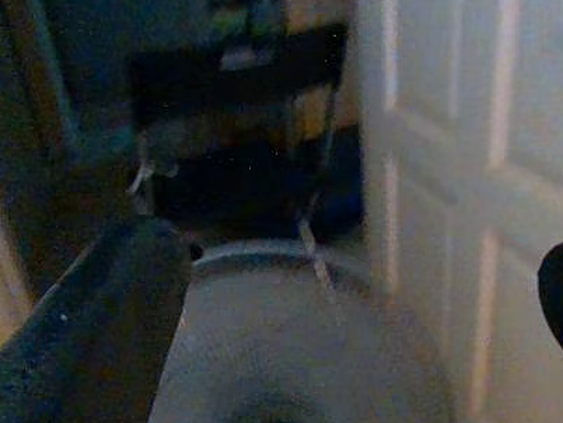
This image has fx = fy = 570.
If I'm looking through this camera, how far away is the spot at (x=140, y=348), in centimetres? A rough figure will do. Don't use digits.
Eight centimetres
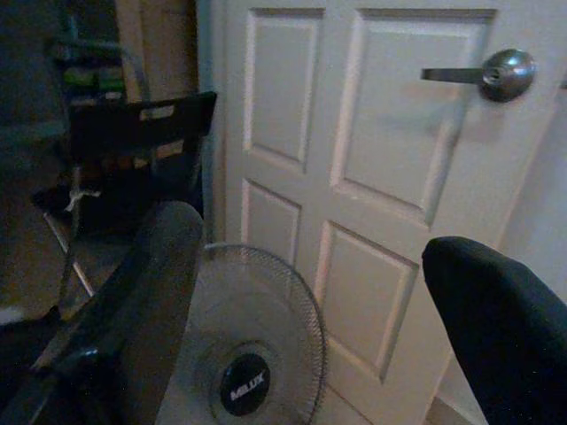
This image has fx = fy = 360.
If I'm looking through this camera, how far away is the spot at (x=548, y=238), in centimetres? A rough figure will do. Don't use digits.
Fifty-seven centimetres
